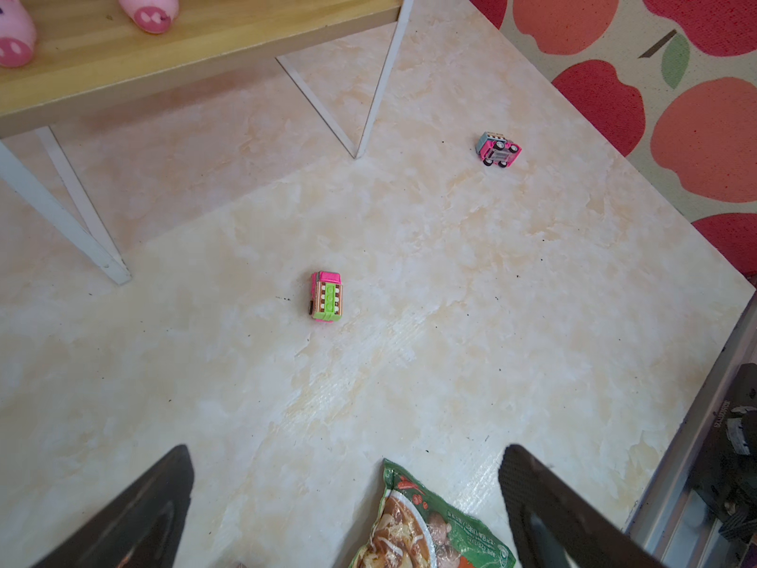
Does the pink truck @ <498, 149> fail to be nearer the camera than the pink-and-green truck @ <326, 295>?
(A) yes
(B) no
(A) yes

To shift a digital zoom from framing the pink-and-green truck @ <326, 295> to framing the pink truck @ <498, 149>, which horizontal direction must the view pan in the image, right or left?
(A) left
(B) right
(B) right

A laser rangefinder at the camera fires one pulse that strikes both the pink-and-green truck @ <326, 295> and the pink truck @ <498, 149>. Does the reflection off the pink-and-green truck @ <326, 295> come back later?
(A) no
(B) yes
(A) no

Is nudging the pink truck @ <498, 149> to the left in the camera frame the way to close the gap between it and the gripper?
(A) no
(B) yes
(B) yes

